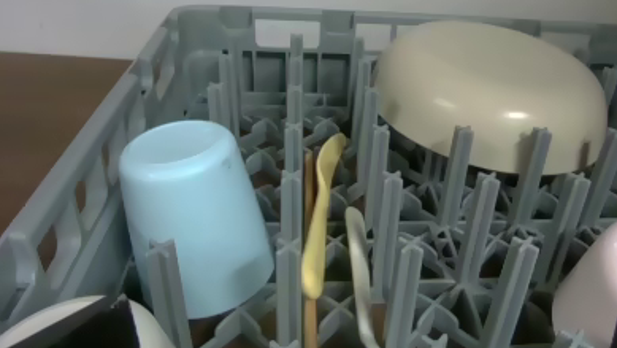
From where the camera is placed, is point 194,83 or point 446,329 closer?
point 446,329

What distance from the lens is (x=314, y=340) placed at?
0.268 m

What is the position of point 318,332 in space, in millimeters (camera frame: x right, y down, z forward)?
(6, 83, 278)

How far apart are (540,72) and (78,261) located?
1.058ft

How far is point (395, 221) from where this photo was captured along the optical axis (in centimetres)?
28.6

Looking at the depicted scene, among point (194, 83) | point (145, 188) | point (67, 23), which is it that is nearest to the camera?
point (145, 188)

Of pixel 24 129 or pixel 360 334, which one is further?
pixel 24 129

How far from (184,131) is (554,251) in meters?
0.235

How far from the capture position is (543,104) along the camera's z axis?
1.089ft

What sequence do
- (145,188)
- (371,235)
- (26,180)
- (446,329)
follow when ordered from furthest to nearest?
(26,180)
(371,235)
(446,329)
(145,188)

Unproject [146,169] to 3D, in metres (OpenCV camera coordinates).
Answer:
(-0.072, -0.003, 0.246)

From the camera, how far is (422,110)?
354mm

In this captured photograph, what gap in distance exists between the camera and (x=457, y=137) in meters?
0.313

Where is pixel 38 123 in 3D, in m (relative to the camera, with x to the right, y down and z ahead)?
(-0.242, -0.047, 0.499)

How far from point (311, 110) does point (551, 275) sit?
0.265m

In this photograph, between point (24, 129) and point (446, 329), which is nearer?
point (446, 329)

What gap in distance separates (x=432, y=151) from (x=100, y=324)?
0.307 m

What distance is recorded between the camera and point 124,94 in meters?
0.322

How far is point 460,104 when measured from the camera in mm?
340

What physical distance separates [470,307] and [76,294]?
0.202m

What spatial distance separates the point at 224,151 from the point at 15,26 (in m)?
0.492

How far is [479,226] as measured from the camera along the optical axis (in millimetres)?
283

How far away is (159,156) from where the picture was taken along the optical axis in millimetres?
253
